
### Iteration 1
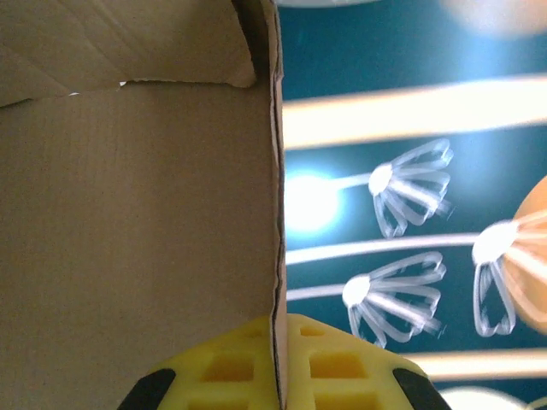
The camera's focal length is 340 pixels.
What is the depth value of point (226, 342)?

2.9 inches.

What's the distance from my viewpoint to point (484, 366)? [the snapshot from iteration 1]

18.2 inches.

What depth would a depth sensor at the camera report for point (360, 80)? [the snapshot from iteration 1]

13.3 inches.


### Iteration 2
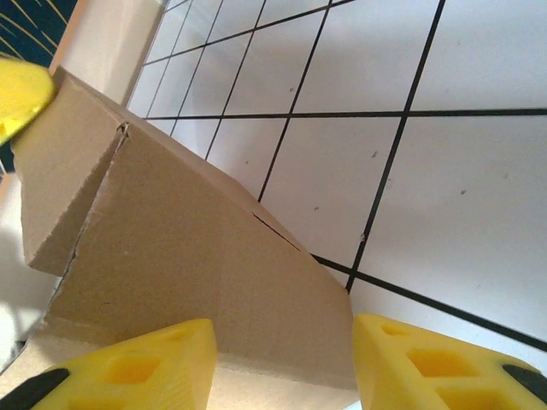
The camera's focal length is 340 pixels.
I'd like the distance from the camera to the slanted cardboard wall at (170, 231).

4.1 inches.

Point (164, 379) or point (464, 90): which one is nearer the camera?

Point (164, 379).

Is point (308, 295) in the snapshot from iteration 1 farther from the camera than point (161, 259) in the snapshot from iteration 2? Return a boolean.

True

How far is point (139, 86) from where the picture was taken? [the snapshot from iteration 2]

21.9 inches.


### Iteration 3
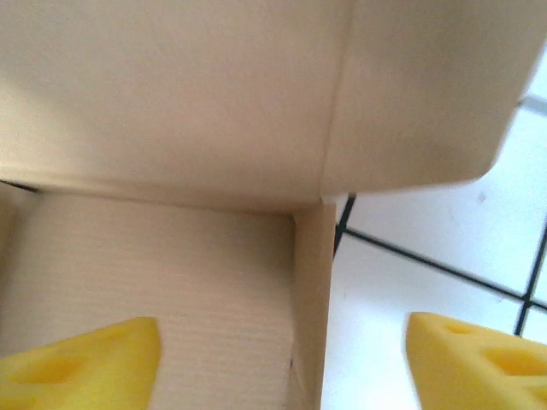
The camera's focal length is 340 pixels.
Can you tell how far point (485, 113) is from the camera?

3.6 inches.

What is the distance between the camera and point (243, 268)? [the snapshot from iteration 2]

5.0 inches.


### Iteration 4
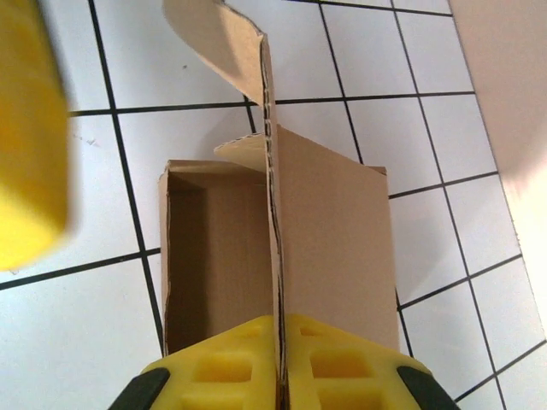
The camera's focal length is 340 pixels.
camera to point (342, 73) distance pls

12.7 inches.

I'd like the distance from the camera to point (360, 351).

2.7 inches.

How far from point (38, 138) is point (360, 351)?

3.0 inches.

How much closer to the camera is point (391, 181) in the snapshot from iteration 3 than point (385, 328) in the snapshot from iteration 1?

13.6 inches.

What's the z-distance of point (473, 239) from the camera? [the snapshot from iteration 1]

15.6 inches.

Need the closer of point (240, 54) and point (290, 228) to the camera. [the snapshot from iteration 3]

Point (240, 54).

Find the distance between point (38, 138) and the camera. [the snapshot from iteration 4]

2.6 inches.

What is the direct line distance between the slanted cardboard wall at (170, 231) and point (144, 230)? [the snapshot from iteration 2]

0.4 inches.

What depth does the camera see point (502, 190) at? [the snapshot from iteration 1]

14.6 inches.

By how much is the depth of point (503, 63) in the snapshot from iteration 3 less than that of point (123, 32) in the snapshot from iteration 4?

6.2 inches.

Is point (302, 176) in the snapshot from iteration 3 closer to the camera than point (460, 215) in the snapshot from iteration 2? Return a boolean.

True

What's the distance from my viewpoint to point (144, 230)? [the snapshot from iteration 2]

3.8 inches.

